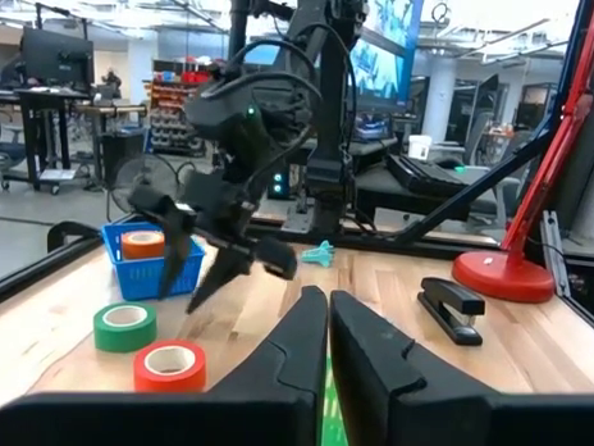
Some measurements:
Which way, left or right, should a helper shove the stapler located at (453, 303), as seen by the camera, so the gap between it and the gripper grows? Right
With the camera turning leftward, would whatever is at the centre of the current view leave the shot earlier or later than the stapler? Later
If this image were projected onto a see-through screen, is the blue basket located at (140, 271) on the left or right for viewers behind the screen? Right
Which edge of the photo, right or left, is the blue basket located at (140, 271) nearer to? Left
